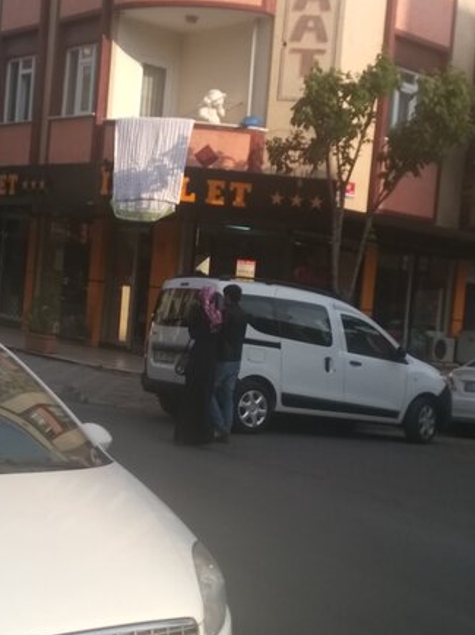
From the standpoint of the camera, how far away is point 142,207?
19996mm

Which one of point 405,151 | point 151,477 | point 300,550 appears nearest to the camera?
point 300,550

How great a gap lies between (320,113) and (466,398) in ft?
16.0

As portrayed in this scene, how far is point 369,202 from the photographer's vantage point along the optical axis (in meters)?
20.7

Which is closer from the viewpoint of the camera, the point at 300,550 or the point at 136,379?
the point at 300,550

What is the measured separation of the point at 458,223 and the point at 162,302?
10206 mm

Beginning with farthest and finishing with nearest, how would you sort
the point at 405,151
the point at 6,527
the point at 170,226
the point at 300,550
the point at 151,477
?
the point at 170,226, the point at 405,151, the point at 151,477, the point at 300,550, the point at 6,527

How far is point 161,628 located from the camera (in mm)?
3460

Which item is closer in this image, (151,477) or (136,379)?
(151,477)

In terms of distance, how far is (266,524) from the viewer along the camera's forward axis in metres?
8.51

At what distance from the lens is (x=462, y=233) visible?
23525 millimetres

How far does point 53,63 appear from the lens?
933 inches

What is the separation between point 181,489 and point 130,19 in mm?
14493

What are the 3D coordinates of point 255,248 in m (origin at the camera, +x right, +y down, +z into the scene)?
(0.33, -1.33, 22.66)

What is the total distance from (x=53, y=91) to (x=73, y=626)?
21428 millimetres

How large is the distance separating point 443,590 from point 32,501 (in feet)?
12.9

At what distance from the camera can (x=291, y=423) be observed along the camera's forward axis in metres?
16.0

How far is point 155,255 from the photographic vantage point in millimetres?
22590

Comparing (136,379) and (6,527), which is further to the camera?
(136,379)

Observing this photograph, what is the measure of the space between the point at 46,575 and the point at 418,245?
69.1 ft

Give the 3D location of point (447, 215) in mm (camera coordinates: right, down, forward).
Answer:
(4105, -1983, 23217)

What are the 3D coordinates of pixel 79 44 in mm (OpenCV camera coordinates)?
(-3108, -5361, 23135)

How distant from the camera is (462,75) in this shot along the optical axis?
749 inches
